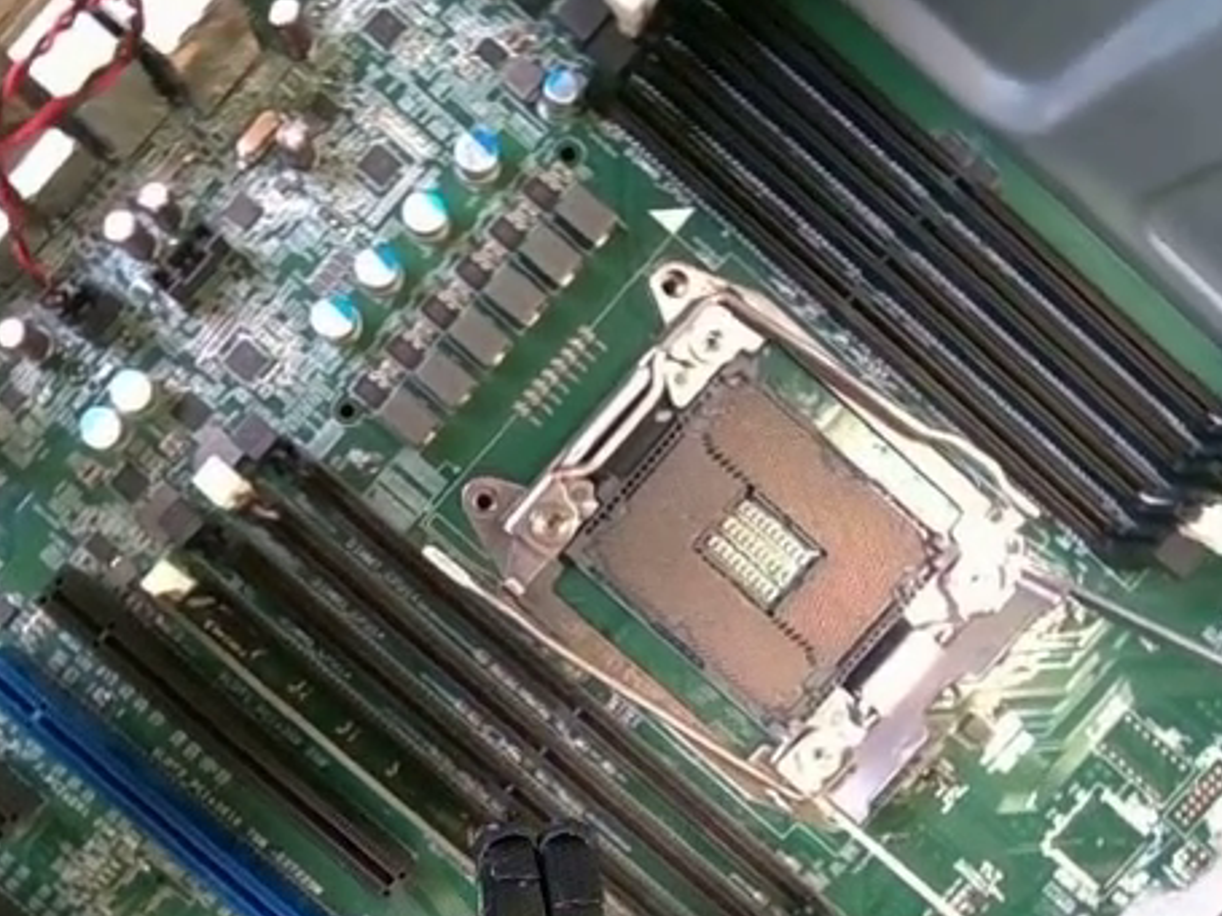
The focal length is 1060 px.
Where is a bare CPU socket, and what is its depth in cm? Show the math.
Location: (756, 541)
Opposite edges: (651, 455), (871, 645)
Apparent span = sqrt((871 - 651)^2 + (645 - 455)^2) = 291 px
Physical span ≈ 5.7 cm
Depth = focal length * physical span / apparent span = 1060 * 5.7 / 291 = 20.8 cm
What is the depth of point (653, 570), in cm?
20.7
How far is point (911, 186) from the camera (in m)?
0.206
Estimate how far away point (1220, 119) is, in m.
0.165
